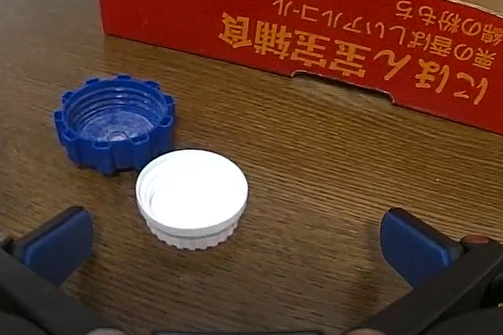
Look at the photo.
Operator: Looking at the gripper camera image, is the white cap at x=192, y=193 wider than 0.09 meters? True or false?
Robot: False
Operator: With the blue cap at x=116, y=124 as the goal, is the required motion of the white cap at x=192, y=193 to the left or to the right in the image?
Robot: left
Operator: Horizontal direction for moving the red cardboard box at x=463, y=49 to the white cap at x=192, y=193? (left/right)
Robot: left
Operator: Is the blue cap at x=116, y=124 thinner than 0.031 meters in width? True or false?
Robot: False
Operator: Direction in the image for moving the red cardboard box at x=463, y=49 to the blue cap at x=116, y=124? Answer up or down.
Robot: down
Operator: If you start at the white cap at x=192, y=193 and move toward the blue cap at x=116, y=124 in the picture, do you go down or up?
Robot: up
